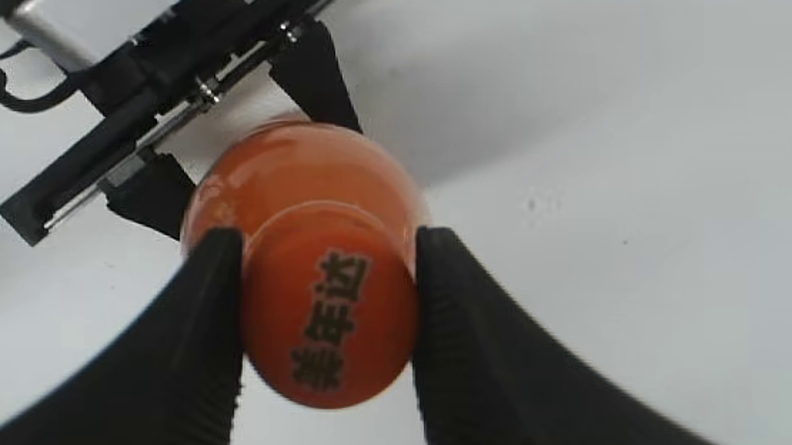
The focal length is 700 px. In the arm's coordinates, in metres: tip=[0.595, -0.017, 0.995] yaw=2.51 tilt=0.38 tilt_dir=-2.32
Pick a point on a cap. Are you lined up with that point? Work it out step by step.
Cap: at (328, 314)
Where the gripper would land: (332, 284)
Offset right in the image ≈ -0.001 m
Offset up in the image ≈ -0.001 m
Image right, in the arm's axes = (cos(yaw), sin(yaw)) = (cos(2.51), sin(2.51)) = (-0.807, 0.590)
Image up, in the arm's axes = (-sin(yaw), cos(yaw)) = (-0.590, -0.807)
Move = offset right × image right + offset up × image up = -0.001 × (-0.807, 0.590) + (-0.001) × (-0.590, -0.807) = (0.001, 0.000) m
Goal = tip + move = (0.595, -0.017) + (0.001, 0.000) = (0.596, -0.017) m
Length of the move = √(0.001² + 0.000²) = 0.001 m
Lined up (within 0.02 m)? 0.001 < 0.02, so yes
